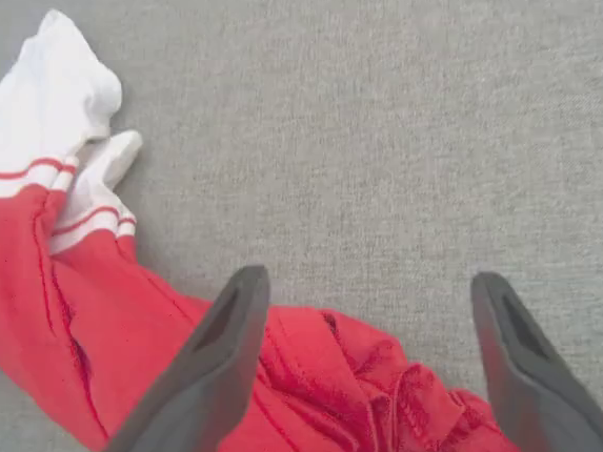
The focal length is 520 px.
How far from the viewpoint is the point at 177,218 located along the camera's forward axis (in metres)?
0.234

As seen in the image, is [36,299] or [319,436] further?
[36,299]

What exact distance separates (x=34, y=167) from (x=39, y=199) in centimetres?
2.4

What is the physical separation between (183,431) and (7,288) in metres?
0.159

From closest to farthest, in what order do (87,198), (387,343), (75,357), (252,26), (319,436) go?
(319,436), (387,343), (75,357), (87,198), (252,26)

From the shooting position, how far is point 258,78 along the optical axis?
24.4 centimetres

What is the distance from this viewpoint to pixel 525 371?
0.076 metres

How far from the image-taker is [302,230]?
204 millimetres

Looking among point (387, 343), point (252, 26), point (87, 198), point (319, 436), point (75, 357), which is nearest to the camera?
point (319, 436)

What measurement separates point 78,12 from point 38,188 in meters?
0.160

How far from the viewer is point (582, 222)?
0.159 metres

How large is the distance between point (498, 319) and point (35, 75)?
11.42 inches

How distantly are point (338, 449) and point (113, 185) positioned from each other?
0.169 metres

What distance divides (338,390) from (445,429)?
0.107 ft

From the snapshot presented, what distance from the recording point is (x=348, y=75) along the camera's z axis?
0.727 feet

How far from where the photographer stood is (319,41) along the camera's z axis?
9.33 inches

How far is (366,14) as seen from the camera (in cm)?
23.1

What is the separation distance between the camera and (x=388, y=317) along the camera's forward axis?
0.177 m

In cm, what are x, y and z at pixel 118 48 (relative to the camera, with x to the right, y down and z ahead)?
(-10.0, -9.9, 30.0)

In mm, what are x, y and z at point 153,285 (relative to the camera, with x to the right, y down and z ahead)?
(-53, 22, 194)

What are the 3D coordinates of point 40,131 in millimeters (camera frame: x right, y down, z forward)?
(-124, -45, 262)

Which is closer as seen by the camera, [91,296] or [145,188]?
[91,296]

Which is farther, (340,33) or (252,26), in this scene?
(252,26)
